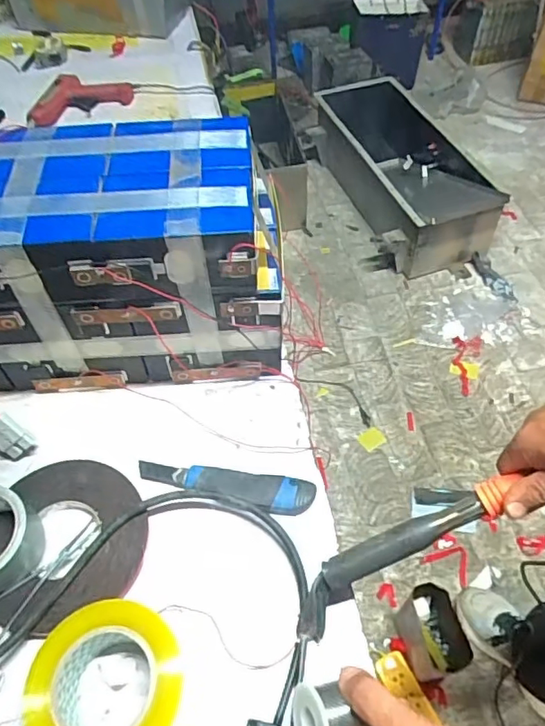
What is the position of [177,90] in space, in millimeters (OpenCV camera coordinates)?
(-196, -560, 1125)

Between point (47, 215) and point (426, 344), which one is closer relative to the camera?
point (47, 215)

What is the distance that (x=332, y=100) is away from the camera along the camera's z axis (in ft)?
6.826

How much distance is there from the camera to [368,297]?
175.4 centimetres

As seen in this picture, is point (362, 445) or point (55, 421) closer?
point (55, 421)

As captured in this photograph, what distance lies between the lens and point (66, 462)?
1.988 ft

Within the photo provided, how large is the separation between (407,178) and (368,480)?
3.685ft

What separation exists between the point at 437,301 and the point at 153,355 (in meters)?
1.229

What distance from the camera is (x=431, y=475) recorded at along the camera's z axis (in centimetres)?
137.1

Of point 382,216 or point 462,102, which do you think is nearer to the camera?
point 382,216

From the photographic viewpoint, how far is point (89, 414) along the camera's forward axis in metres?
0.644

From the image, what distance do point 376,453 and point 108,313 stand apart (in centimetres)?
100.0

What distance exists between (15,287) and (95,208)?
114 mm

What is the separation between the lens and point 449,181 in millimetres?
1895

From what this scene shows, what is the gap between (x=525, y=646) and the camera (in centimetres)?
102.4

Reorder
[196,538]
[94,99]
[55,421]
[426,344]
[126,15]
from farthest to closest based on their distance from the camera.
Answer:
[426,344] > [126,15] > [94,99] > [55,421] > [196,538]

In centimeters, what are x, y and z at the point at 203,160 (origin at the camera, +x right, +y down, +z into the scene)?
(-7.2, -21.1, 56.8)

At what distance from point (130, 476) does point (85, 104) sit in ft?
2.775

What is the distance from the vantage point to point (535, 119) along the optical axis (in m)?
2.292

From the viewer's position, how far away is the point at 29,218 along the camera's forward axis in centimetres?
51.6

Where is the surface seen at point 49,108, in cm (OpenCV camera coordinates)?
(-43.9, -50.0, 107.6)

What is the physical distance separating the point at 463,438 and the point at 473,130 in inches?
60.17

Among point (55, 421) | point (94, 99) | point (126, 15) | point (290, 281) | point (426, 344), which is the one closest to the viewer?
point (55, 421)
